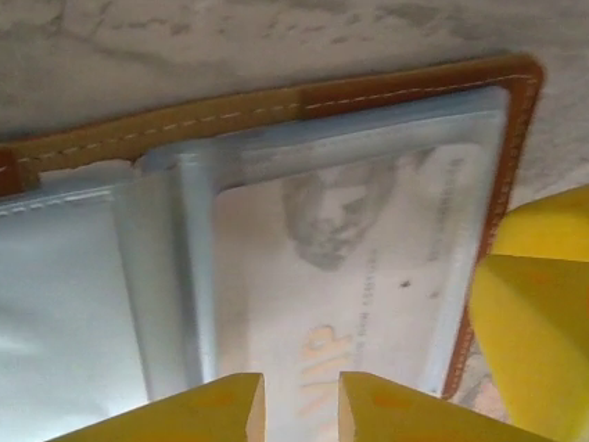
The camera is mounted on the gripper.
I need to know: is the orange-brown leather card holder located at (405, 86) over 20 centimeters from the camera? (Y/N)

N

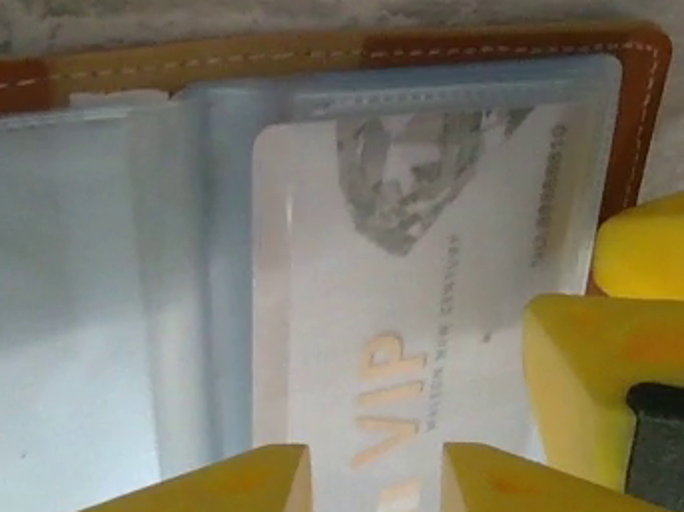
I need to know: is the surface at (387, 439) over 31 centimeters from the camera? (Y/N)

N

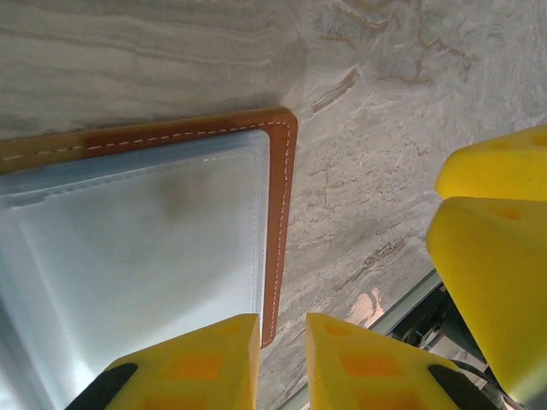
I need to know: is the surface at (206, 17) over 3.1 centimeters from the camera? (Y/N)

Y

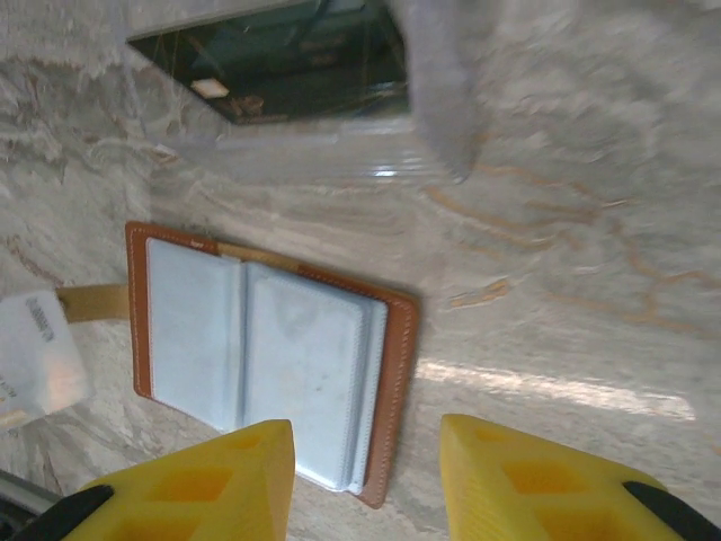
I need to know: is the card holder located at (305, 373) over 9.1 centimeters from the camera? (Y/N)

Y

